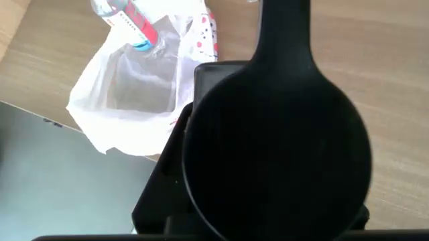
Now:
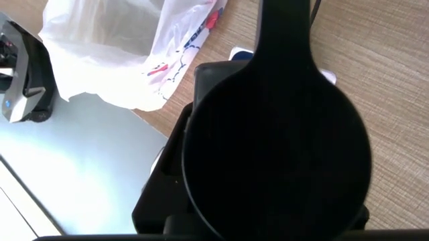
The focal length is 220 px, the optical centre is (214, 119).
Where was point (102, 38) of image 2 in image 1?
[115, 106]
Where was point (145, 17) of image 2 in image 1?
[153, 88]
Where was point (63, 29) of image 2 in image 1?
[84, 103]
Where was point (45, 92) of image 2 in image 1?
out of view
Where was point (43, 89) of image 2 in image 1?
out of view
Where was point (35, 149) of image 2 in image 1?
out of view
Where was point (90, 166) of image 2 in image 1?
out of view
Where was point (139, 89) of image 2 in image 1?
[161, 136]
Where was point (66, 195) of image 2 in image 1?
out of view
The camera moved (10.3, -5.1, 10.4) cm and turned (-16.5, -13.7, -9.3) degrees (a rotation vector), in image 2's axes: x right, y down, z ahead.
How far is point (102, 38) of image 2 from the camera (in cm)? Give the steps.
Match in image 1: (115, 106)
Lens distortion: small
Corrected for the turn = (115, 106) rotated by (16.5, 13.7, 9.3) degrees = (177, 31)
Shift in x = 177 - 102 = 75 px
Pixels from centre = 177 - 214 = -37 px
Depth = (focal length * move right - pixels from centre * move ahead) / shift = (220 * 10.3 - (-37) * 10.4) / 75 = (2266 - (-384.8)) / 75 = 2650.8 / 75 = 35.3 cm
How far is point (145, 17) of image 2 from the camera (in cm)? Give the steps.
Match in image 1: (153, 88)
Lens distortion: small
Corrected for the turn = (153, 88) rotated by (16.5, 13.7, 9.3) degrees = (216, 15)
Shift in x = 216 - 145 = 71 px
Pixels from centre = 216 - 214 = 2 px
Depth = (focal length * move right - pixels from centre * move ahead) / shift = (220 * 10.3 - 2 * 10.4) / 71 = (2266 - 20.8) / 71 = 2245.2 / 71 = 31.6 cm
